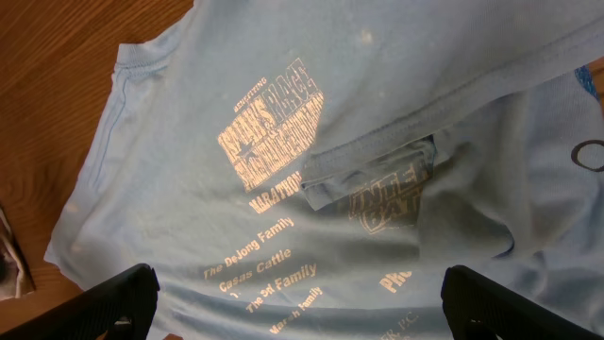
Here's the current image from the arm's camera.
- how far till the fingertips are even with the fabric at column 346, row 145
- Approximately 11.5 centimetres.
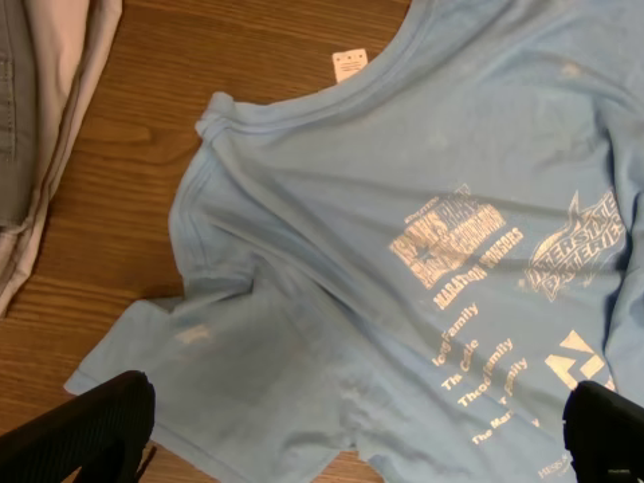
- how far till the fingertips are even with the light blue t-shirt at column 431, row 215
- Approximately 24.8 centimetres.
